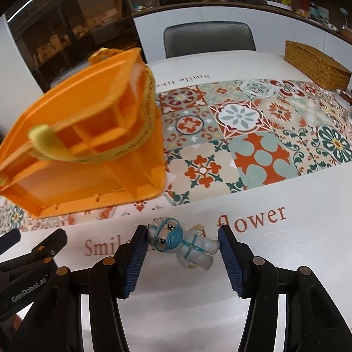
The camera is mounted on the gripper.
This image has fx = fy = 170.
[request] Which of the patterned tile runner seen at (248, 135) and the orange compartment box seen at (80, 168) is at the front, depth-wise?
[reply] The orange compartment box is nearer the lens.
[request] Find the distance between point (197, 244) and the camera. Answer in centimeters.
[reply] Roughly 10.5 centimeters from the viewpoint.
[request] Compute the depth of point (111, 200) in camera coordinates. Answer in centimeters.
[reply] Approximately 21.3 centimeters.
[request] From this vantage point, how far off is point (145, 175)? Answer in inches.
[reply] The depth is 7.7 inches.
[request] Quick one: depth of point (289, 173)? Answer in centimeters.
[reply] Somewhere near 19.8 centimeters.
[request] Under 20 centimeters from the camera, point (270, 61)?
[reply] no
